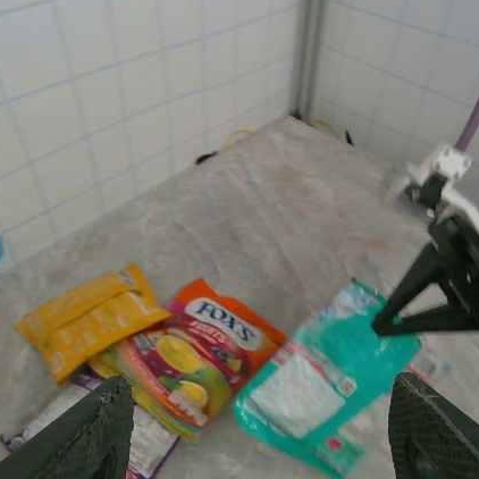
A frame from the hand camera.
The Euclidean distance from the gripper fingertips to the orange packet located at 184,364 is 357 mm.
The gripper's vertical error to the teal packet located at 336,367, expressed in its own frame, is 175 mm down.
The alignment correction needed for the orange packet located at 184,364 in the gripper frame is 72 mm left and 231 mm down.
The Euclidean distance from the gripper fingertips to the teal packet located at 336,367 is 273 mm.
